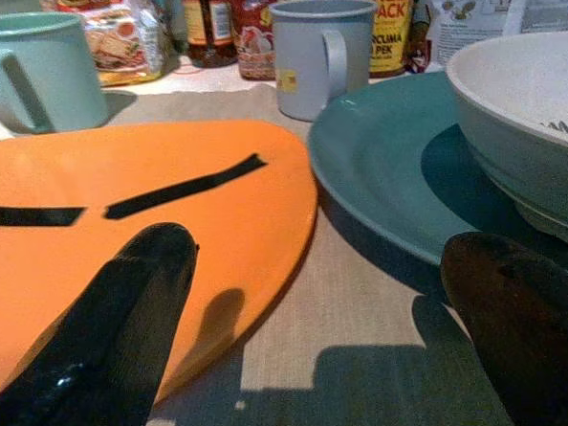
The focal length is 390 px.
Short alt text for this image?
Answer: Gripper view of tabletop dishes and mugs
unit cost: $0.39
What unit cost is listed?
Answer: The listed unit cost is $0.39.
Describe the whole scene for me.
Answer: A wrist or gripper camera looks across a table covered in a beige cloth or mat, with two dark gripper fingers at the lower edges. An orange plate-like disc with black strips on it is on the left, and a teal plate with a pale bowl on it is on the right. Two mugs stand further back, with food packages and a bottle behind them.
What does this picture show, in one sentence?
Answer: Two dark gripper fingers over a table with an orange disc, a teal plate holding a bowl, two mugs and some packaged goods at the back.
How far does the beige mat at (x=368, y=314) lie from the point of view of this shot? [centimeters] Round it. Just the number.
Answer: 14
Depth-wise, which is further back, the teal plate at (x=386, y=171) or point (x=296, y=349)?
Answer: teal plate at (x=386, y=171)
